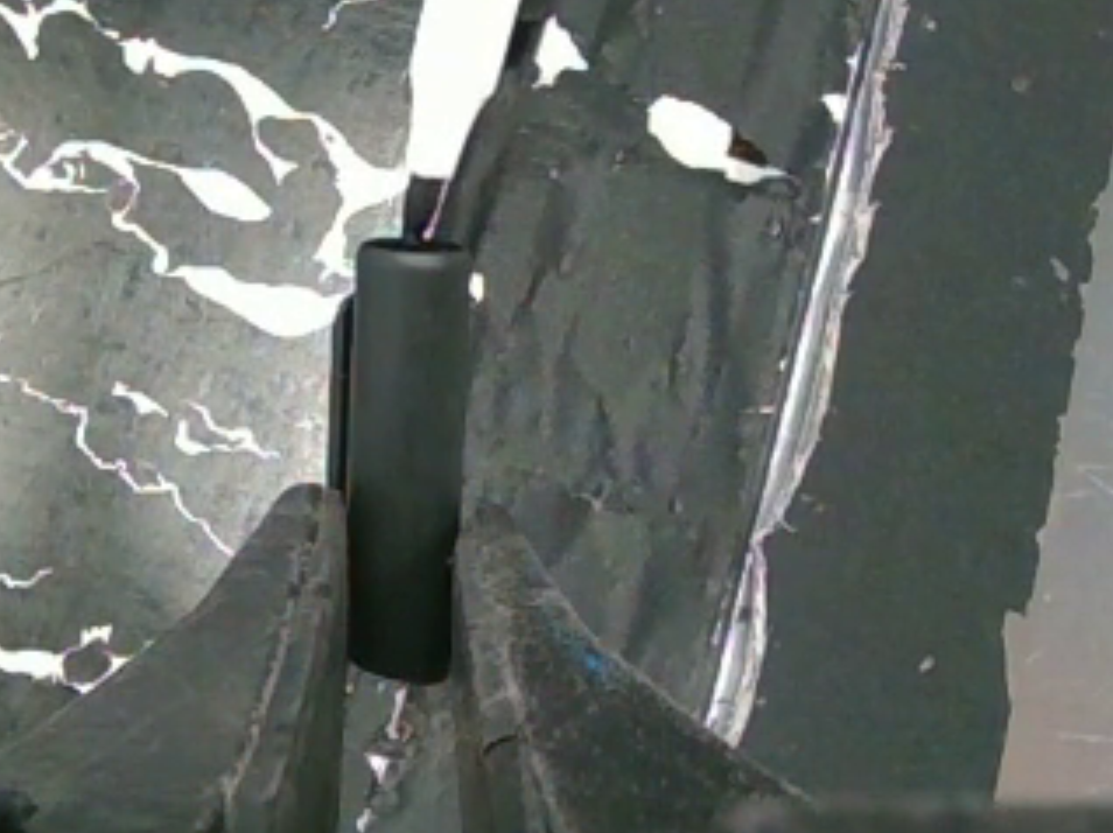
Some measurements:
the cap @ (400,456) real width (cm) = 1.2
the cap @ (400,456) major axis length (cm) = 4.1
the cap @ (400,456) distance to camera (cm) = 14.3
